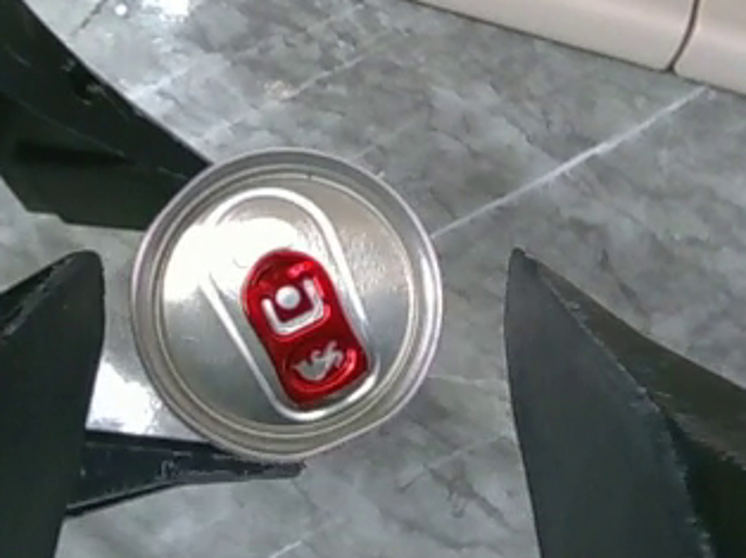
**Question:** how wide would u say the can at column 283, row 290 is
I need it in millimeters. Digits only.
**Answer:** 52

